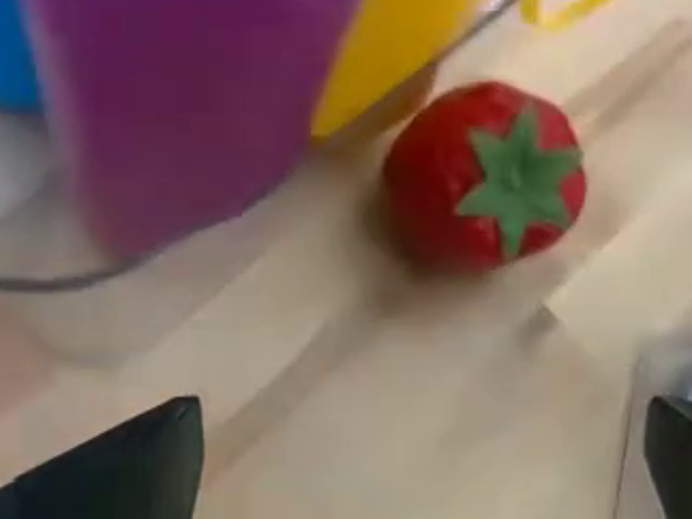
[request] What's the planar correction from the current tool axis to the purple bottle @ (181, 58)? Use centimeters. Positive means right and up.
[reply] -4.5, 5.4
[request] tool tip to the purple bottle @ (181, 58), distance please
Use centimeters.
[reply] 8.0
